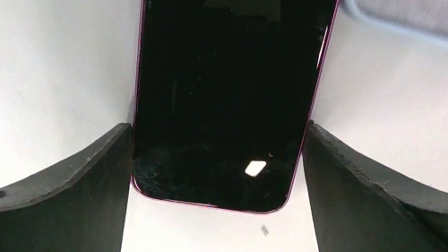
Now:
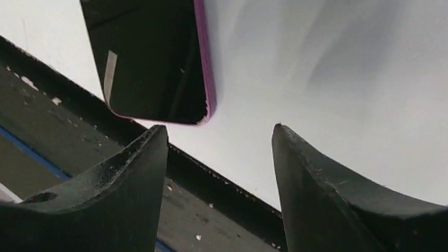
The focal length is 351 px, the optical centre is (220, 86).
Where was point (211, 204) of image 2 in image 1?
out of view
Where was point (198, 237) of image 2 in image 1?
out of view
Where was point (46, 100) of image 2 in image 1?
out of view
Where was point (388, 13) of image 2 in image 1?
out of view
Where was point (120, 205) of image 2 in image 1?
on the gripper
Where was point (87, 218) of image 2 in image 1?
on the gripper
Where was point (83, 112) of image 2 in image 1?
out of view
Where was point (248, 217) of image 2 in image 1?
out of view
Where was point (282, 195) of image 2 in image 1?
on the gripper
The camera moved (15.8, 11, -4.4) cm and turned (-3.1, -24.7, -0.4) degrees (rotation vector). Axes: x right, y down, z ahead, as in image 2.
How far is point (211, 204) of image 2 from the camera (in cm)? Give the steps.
In image 1: out of view, so can't triangulate
Estimated depth ≈ 21.0 cm
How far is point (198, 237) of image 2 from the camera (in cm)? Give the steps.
In image 1: out of view, so can't triangulate
Estimated depth ≈ 22.4 cm
